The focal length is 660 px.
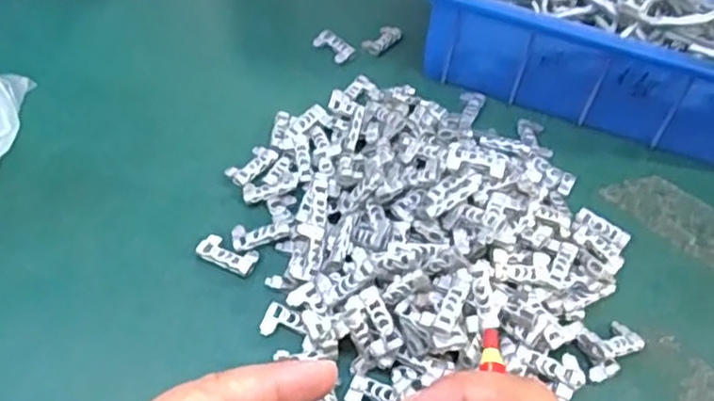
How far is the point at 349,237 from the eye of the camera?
13.12 inches

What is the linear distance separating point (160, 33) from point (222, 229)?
17.9 centimetres

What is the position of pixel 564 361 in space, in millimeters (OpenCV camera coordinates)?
(97, 76, 312)

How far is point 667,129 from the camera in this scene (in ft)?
1.353

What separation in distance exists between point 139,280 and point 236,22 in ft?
0.731

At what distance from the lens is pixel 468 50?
0.424 metres

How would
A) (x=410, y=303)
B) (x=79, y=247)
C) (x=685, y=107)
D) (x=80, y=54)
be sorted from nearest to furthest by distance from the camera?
(x=410, y=303), (x=79, y=247), (x=685, y=107), (x=80, y=54)

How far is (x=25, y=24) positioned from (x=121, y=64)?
81 mm

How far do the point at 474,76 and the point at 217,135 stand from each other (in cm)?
17.1

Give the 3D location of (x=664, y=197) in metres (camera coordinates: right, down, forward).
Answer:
(0.185, -0.002, 0.399)

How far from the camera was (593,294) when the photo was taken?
0.332 meters

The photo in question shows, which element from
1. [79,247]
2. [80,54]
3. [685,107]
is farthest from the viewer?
[80,54]

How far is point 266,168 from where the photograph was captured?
38.3cm

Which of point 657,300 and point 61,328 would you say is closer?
point 61,328

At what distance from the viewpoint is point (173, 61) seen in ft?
1.455

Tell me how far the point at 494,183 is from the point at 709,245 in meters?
0.139

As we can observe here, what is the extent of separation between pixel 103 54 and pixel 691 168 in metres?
0.387

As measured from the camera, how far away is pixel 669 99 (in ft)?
1.308

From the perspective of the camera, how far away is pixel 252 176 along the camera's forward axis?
379 mm

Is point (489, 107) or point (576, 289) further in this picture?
point (489, 107)

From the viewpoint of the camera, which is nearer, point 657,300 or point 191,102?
point 657,300

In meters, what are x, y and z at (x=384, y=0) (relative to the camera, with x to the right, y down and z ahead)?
(0.021, -0.153, 0.509)

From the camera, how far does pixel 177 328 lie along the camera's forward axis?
0.322 m
